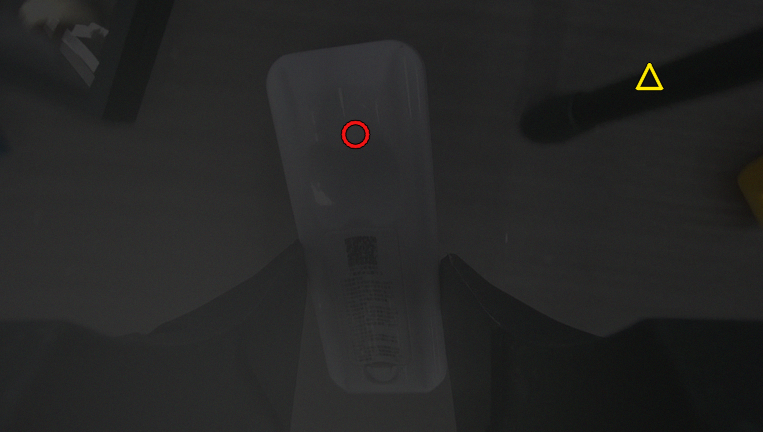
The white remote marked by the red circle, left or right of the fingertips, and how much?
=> 0.6 cm left
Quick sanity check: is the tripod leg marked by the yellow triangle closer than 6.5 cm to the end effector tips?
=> no
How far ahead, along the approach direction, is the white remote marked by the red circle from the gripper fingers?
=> approximately 1.7 cm
